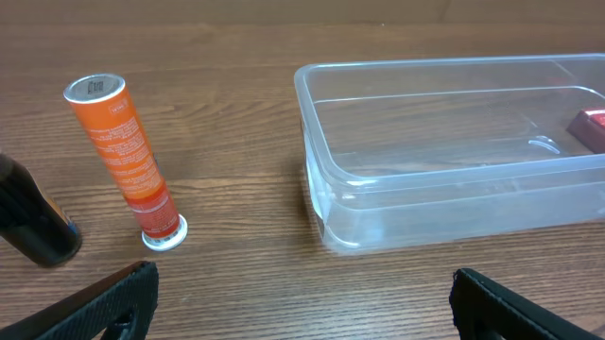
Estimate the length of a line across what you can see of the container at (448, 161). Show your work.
Real span ~ 15.2 cm
Opposite edges: (449, 58), (458, 238)
Apparent span = sqrt((458 - 449)**2 + (238 - 58)**2) = 180 px
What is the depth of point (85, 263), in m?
0.228
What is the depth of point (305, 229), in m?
0.258
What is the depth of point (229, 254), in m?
0.239
